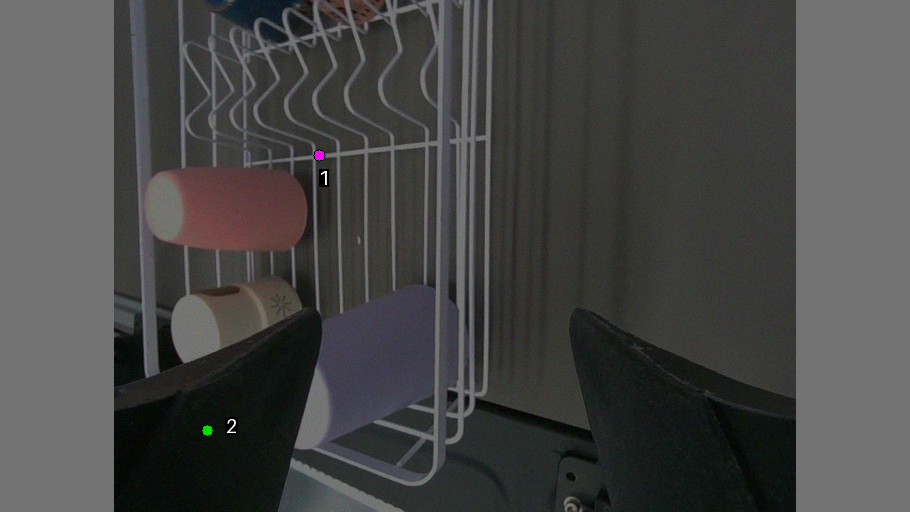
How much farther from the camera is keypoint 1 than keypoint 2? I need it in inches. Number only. 12.6
